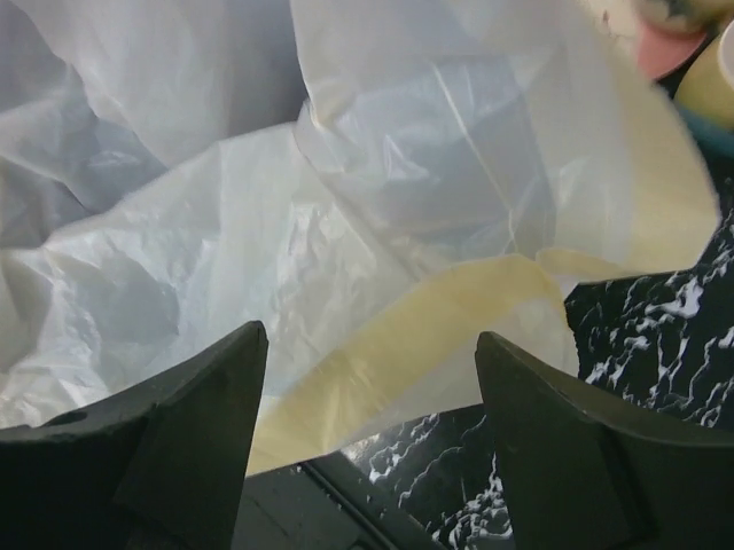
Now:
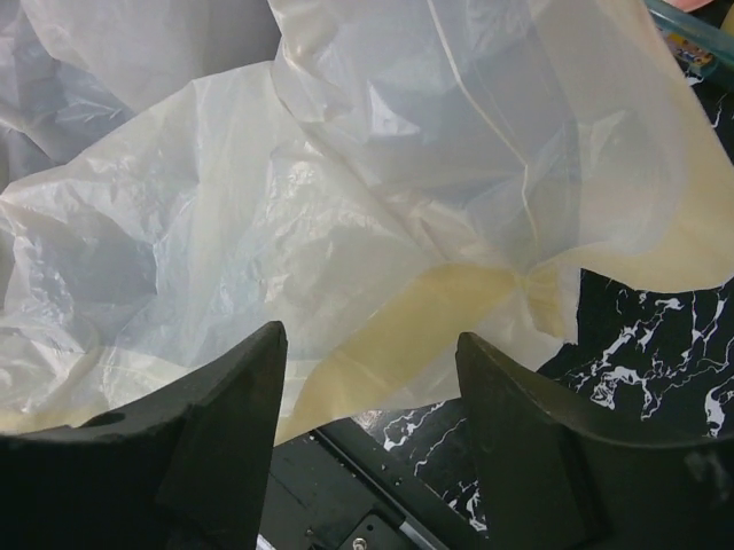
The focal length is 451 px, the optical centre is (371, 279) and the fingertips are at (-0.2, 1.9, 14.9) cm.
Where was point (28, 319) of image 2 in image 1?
[58, 357]
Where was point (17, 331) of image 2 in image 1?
[48, 370]
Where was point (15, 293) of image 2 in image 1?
[50, 333]
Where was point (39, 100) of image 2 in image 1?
[75, 150]
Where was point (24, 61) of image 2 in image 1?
[68, 117]
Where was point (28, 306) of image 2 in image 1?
[60, 345]
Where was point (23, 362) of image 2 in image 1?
[51, 400]
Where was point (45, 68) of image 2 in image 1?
[85, 122]
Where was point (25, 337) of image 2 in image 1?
[54, 376]
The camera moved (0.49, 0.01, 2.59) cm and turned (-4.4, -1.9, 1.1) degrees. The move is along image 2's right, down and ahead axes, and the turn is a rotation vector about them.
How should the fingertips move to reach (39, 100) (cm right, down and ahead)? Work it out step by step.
Match in image 1: (75, 150)
Lens distortion: small
With the camera's turn undone = (75, 150) rotated by (4.4, 1.9, -1.1) degrees = (86, 120)
Shift in x = 86 - 39 = 47 px
Pixels from centre = 86 - 371 = -285 px
Depth = (focal length * move right - pixels from centre * move ahead) / shift = (451 * 0.49 - (-285) * 2.59) / 47 = (220.99 - (-738.15)) / 47 = 959.14 / 47 = 20.4 cm
Right of the camera ≈ -15.3 cm
Down from the camera ≈ -8.3 cm
From the fingertips = (right, down, depth) - fingertips = (-15.3, -8.3, 20.4) - (-0.2, 1.9, 14.9) = (-15.1, -10.2, 5.5) cm
Between the fingers? no
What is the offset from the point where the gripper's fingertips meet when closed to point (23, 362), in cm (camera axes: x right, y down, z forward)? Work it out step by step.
Match in image 1: (51, 400)
Lens distortion: small
With the camera's turn undone = (51, 400) rotated by (4.4, 1.9, -1.1) degrees = (80, 367)
Shift in x = 80 - 23 = 57 px
Pixels from centre = 80 - 371 = -291 px
Depth = (focal length * move right - pixels from centre * move ahead) / shift = (451 * 0.49 - (-291) * 2.59) / 57 = (220.99 - (-753.69)) / 57 = 974.68 / 57 = 17.1 cm
Right of the camera ≈ -13.4 cm
Down from the camera ≈ 3.2 cm
From the fingertips = (right, down, depth) - fingertips = (-13.4, 3.2, 17.1) - (-0.2, 1.9, 14.9) = (-13.2, 1.3, 2.2) cm
Between the fingers? no
